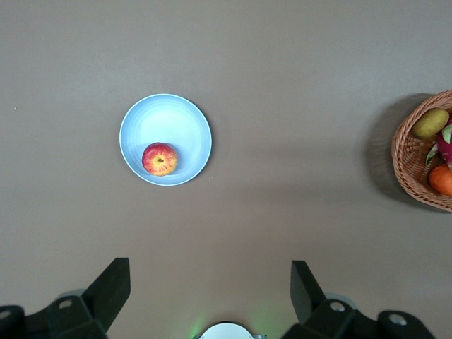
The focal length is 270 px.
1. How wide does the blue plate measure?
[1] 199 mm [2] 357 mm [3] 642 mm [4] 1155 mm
1
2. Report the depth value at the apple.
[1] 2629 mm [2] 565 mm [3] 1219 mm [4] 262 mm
2
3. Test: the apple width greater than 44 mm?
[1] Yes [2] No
1
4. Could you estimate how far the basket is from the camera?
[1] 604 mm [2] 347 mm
1
